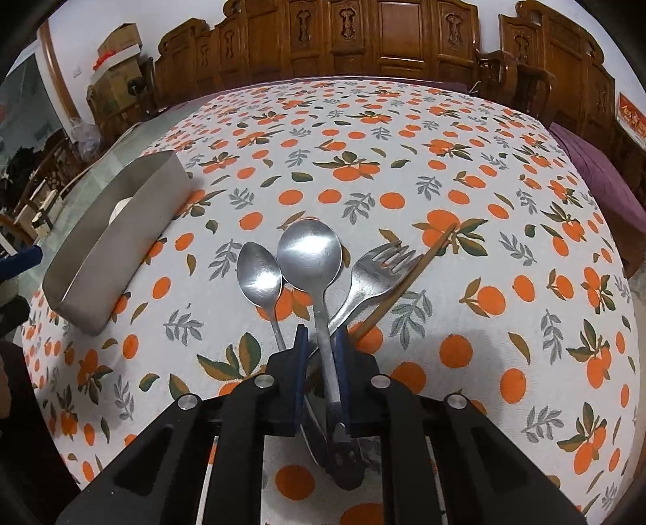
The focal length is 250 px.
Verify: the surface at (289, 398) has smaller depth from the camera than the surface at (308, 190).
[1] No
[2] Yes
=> 2
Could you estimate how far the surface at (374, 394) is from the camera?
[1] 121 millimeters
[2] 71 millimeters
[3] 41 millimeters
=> 2
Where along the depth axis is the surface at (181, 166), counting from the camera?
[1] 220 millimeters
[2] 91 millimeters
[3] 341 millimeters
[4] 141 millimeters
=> 1
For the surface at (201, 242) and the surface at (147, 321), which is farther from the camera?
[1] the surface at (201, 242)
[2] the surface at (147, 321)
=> 1
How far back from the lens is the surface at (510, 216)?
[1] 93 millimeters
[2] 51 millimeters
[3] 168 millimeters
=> 3
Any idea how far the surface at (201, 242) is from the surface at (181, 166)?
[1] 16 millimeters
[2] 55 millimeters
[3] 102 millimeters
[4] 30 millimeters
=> 3
